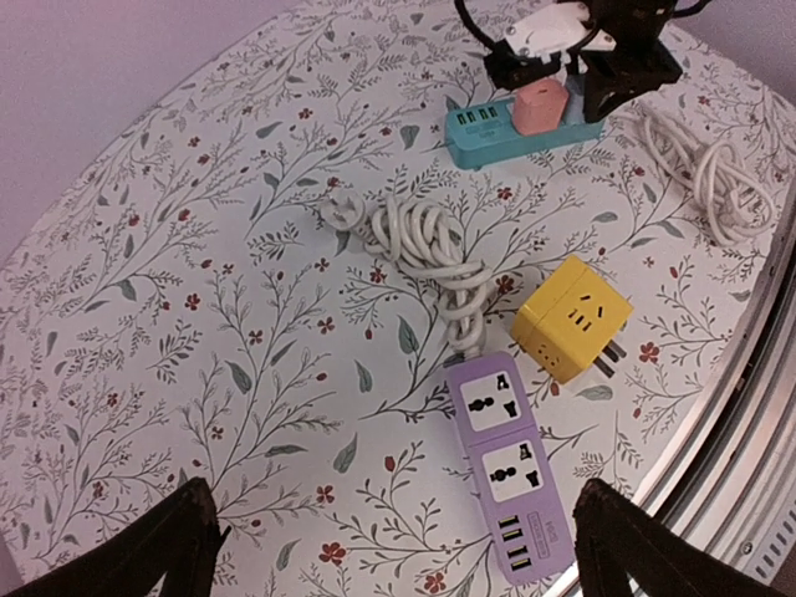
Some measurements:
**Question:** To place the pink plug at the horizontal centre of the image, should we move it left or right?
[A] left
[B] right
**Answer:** [A] left

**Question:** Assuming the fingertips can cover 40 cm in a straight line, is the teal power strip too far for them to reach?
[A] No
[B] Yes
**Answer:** [A] No

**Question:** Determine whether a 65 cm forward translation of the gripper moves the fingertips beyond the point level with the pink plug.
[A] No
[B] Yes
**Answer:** [B] Yes

